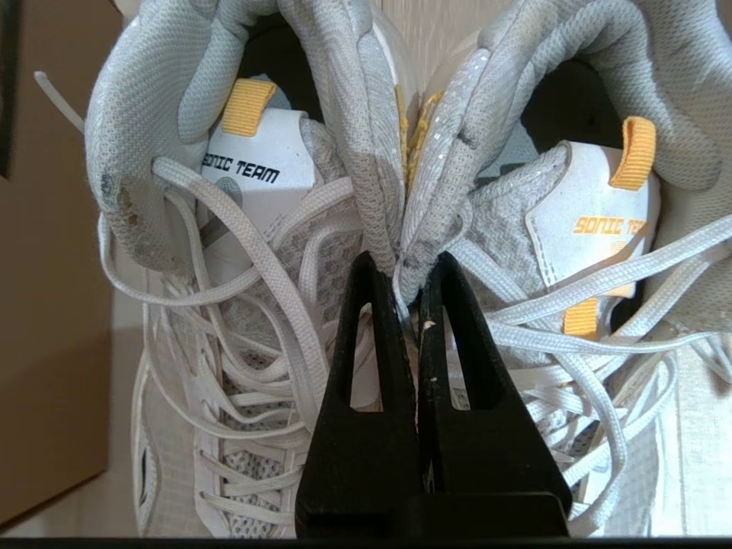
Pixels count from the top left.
Camera-to-point (35, 383) range?
roughly 295 millimetres

How much greater is the camera distance to point (17, 23) than to point (572, 95)?
roughly 82 millimetres

From the camera's point of view, is point (14, 289) more than 160 millimetres away?
yep

